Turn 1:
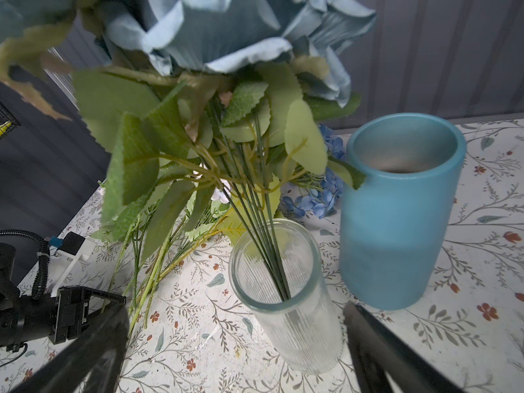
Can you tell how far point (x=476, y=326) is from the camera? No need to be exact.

roughly 0.27 m

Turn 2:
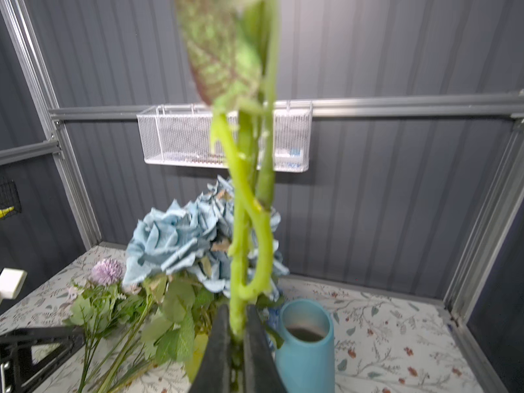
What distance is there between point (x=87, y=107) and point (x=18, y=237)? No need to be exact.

roughly 0.43 m

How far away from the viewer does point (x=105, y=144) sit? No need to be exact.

roughly 0.67 m

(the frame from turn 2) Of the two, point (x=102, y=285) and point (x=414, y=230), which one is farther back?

point (x=414, y=230)

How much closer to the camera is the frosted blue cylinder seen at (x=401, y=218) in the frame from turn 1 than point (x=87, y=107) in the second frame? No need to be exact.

0.45 m

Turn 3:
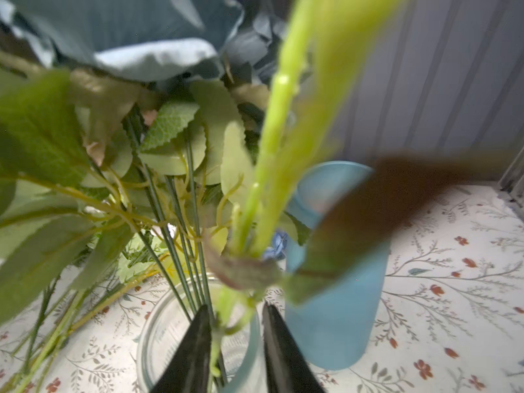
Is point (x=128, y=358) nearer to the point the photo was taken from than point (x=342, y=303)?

no

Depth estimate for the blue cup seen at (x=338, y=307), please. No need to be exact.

roughly 0.19 m

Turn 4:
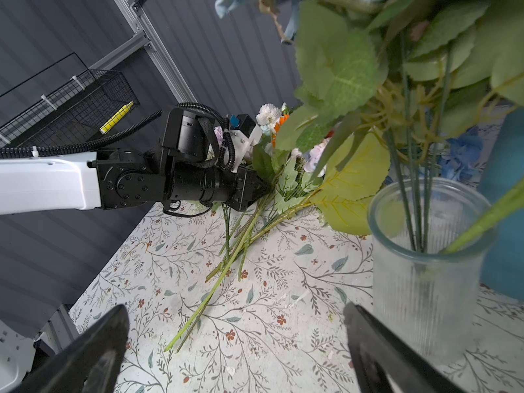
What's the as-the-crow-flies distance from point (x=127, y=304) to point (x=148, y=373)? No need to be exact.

roughly 0.17 m

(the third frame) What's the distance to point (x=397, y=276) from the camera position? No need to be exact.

roughly 0.35 m

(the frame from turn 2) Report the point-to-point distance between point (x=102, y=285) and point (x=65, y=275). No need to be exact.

roughly 0.32 m

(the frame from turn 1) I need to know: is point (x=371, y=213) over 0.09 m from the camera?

yes

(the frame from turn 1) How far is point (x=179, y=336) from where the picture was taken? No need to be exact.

roughly 0.34 m

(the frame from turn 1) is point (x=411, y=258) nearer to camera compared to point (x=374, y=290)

yes

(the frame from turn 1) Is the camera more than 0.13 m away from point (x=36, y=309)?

yes

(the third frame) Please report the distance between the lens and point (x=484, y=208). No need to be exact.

roughly 0.43 m

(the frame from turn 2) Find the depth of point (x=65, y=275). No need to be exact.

roughly 0.66 m

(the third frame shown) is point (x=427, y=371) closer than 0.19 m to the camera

no

